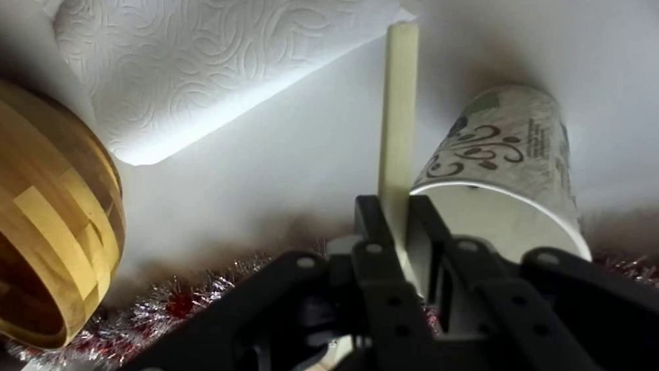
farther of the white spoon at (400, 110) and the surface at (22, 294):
The surface at (22, 294).
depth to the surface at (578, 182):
31.4 cm.
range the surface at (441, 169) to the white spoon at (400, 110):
7.2 cm.
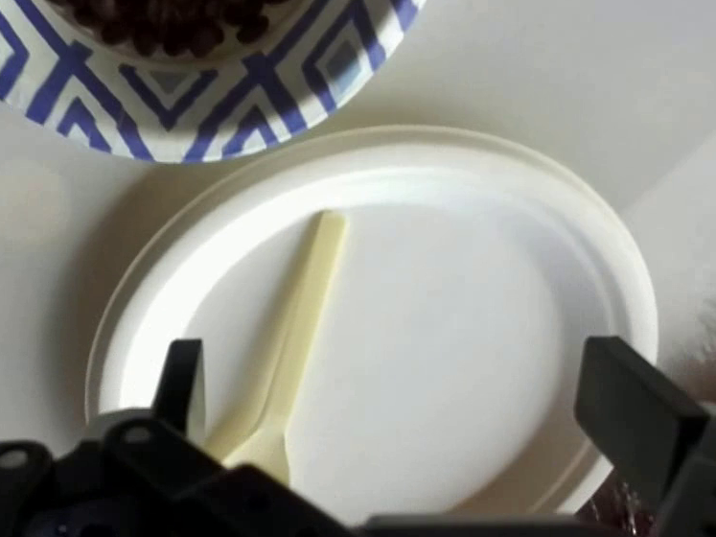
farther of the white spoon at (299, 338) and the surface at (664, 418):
The white spoon at (299, 338).
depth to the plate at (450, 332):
29.3 cm.
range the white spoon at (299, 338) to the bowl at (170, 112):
10.7 cm.
